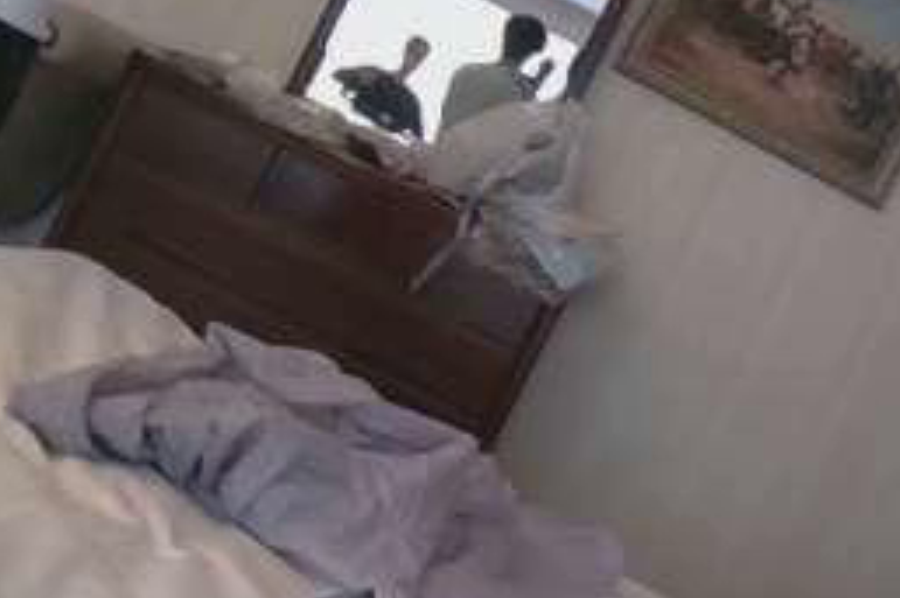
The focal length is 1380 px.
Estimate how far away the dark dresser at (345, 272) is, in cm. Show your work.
Real span ≈ 113.2 cm
Edges: (92, 146), (531, 365)
Span in the image = √((531 - 92)² + (365 - 146)²) = 491 px
Depth = focal length × real span / span in the image = 1380 × 113.2 / 491 = 318.2 cm
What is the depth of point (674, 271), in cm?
363.8
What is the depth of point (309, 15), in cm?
362.1
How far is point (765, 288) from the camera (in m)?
3.635
